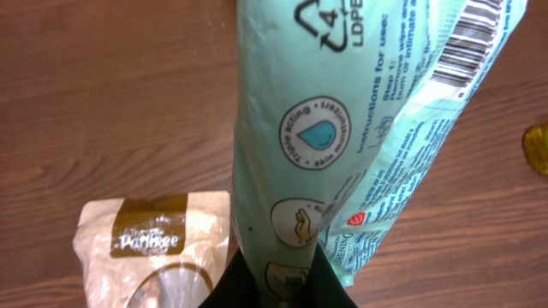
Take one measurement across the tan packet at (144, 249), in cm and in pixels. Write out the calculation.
Physical size ~ 14.5 cm
Opposite edges: (74, 249), (226, 249)
Size in the image = 226 - 74 = 152 px
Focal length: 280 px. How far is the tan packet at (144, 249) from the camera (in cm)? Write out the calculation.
Depth = focal length * physical size / size in the image = 280 * 14.5 / 152 = 26.7 cm
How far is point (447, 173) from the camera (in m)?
0.31
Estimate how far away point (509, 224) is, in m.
0.30
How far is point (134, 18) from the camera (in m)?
0.35
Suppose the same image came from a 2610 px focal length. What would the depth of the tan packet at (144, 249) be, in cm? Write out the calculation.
Depth = focal length * physical size / size in the image = 2610 * 14.5 / 152 = 249.0 cm
